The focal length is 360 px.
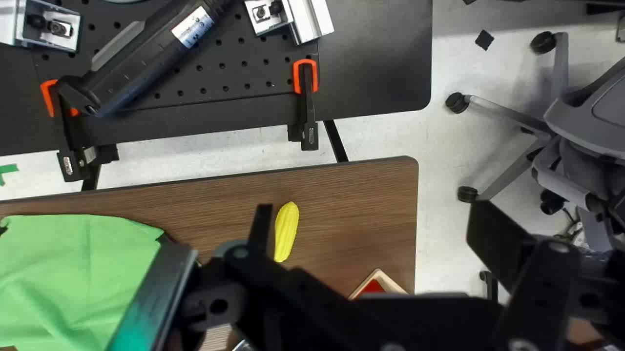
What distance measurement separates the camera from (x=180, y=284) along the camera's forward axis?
9.7cm

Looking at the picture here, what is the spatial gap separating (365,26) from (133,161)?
93.6cm

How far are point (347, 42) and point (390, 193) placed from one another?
0.23 metres

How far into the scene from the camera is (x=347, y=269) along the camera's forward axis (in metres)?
0.58

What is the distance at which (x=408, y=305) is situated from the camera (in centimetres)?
9.3

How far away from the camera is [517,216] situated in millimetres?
1398

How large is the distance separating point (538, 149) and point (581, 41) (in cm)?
50.3

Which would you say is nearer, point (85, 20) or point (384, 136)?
point (85, 20)

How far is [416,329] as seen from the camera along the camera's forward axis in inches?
3.35

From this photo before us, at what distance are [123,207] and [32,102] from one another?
0.534ft

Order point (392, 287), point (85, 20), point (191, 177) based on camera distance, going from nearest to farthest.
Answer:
point (85, 20), point (392, 287), point (191, 177)

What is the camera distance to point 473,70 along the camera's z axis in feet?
3.94

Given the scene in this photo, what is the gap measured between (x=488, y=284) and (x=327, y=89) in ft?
4.36

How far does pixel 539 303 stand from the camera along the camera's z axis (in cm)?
8.6

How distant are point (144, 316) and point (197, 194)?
0.43 metres

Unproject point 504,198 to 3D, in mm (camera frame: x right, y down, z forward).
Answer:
(727, 83, 1362)

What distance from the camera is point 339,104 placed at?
1.519 ft

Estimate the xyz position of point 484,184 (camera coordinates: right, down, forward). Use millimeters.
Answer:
(635, 26, 1329)

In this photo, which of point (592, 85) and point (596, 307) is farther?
point (592, 85)

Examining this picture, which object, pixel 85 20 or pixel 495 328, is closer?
pixel 495 328

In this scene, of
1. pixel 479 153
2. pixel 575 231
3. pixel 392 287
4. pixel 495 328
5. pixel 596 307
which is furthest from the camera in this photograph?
pixel 575 231

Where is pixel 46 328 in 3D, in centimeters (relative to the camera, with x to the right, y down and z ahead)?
(-36.4, 20.7, 48.9)

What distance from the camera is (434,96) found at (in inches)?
47.23
